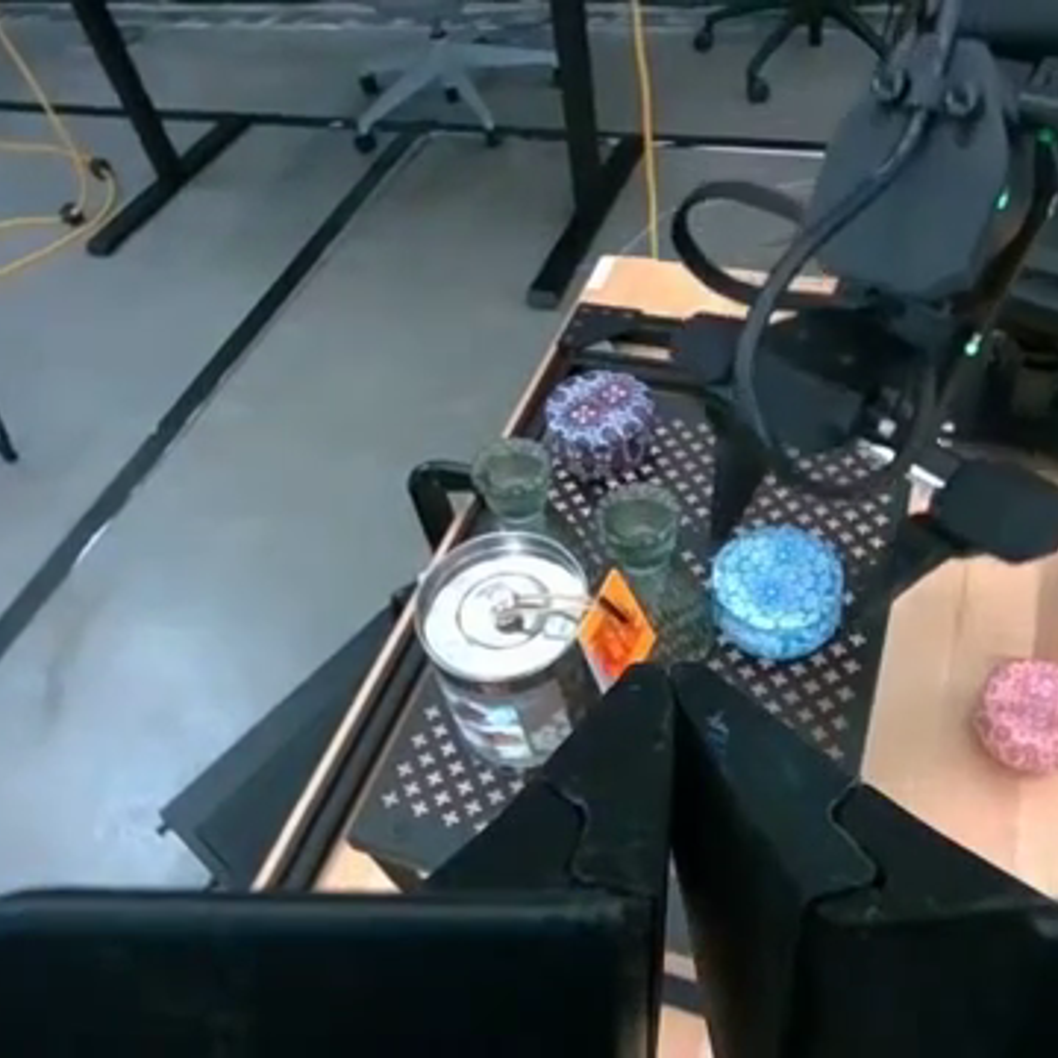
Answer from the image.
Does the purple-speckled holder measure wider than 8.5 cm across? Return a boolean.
false
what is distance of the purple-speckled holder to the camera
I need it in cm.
54.5 cm
